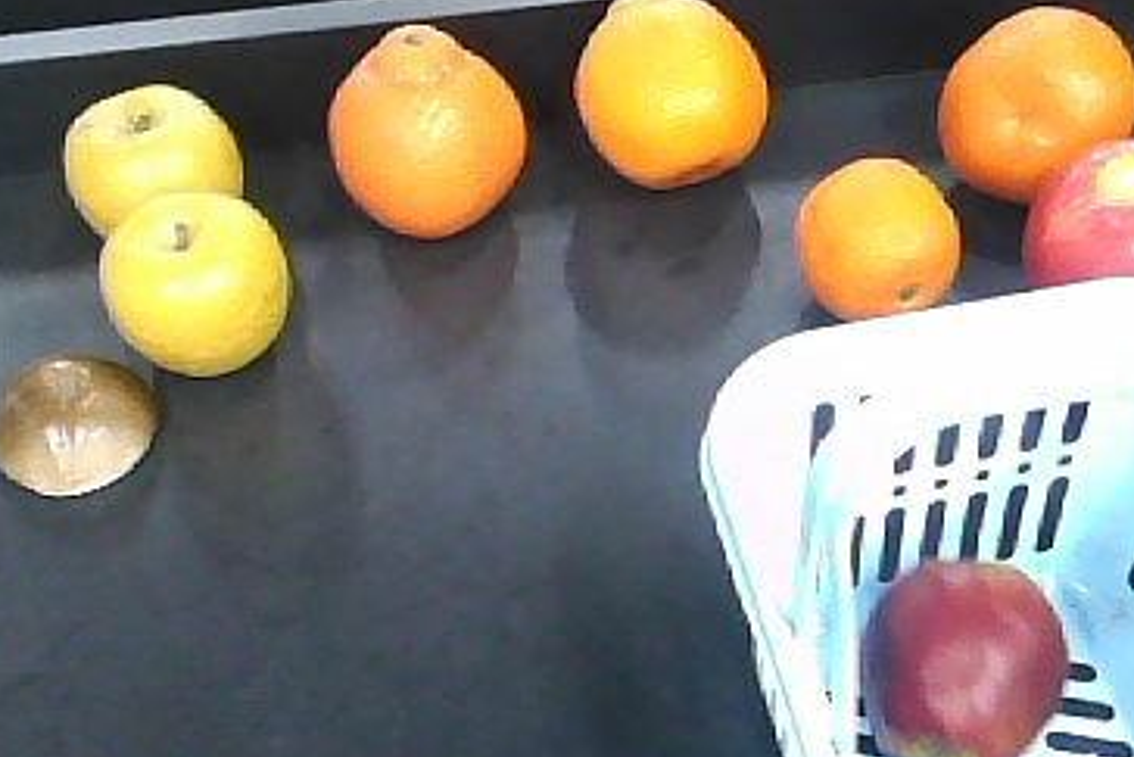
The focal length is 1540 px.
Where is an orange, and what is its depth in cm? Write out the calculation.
Position in the image: (428, 126)
Edges: (355, 64), (494, 203)
Span in pixels = sqrt((494 - 355)^2 + (203 - 64)^2) = 197 px
Actual span: about 9.0 cm
Depth = focal length * actual span / span in pixels = 1540 * 9.0 / 197 = 70.4 cm
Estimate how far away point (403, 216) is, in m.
0.738
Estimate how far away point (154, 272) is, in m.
0.666
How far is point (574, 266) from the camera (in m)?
0.757
